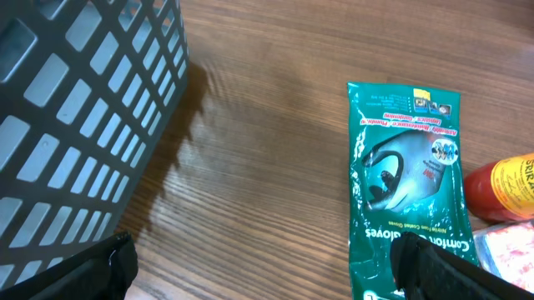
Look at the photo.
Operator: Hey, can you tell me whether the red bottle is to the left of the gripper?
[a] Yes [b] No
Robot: [b]
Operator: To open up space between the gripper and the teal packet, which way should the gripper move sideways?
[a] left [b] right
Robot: [a]
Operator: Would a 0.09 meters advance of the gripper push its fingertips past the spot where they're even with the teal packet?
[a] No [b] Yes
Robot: [a]
